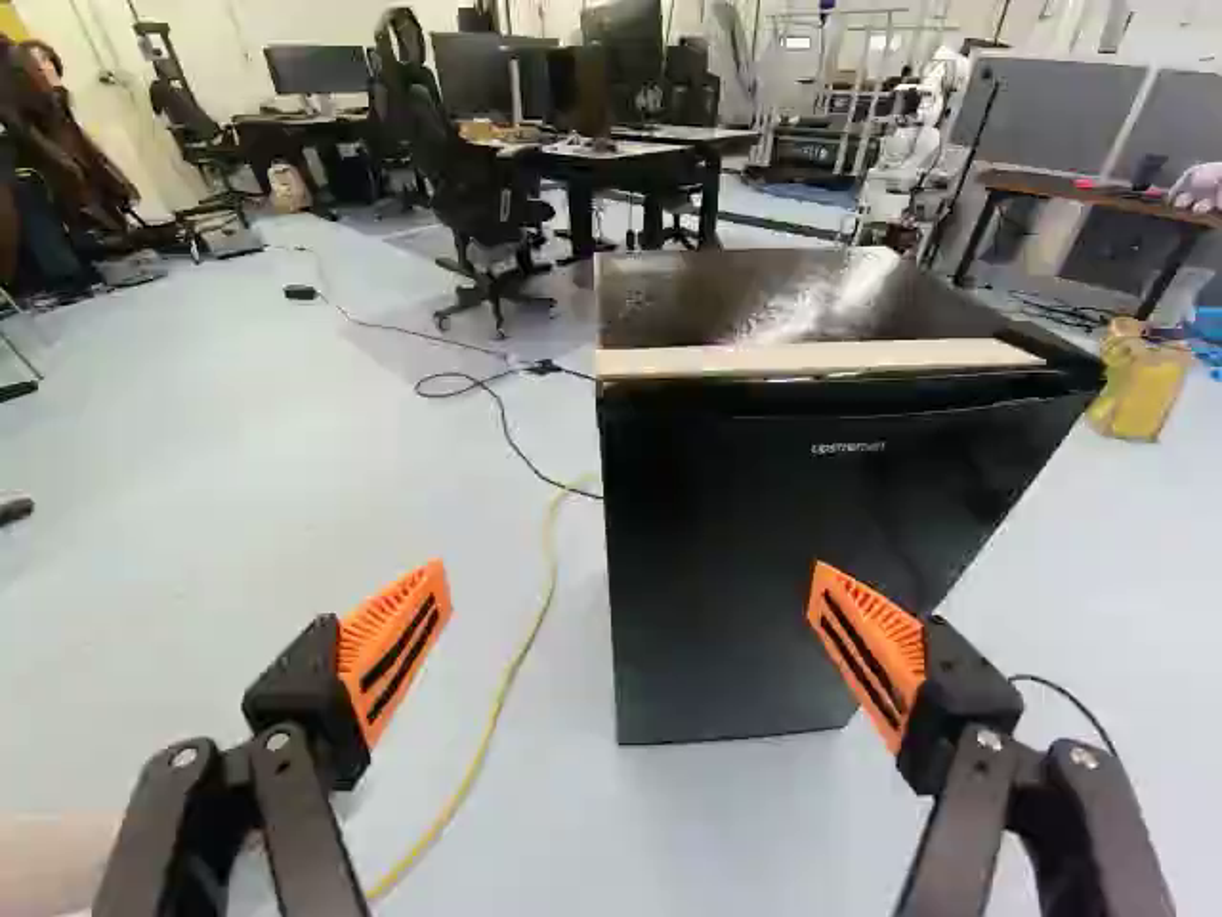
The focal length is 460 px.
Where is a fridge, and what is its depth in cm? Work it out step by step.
Position in the image: (802, 554)
Edges: (605, 502), (1035, 476)
Size in pixels = sqrt((1035 - 605)^2 + (502 - 476)^2) = 431 px
Physical size: about 45.7 cm
Depth = focal length * physical size / size in pixels = 460 * 45.7 / 431 = 48.8 cm
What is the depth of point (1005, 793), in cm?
9.4
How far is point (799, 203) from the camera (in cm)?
470.9
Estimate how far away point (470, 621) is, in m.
1.11
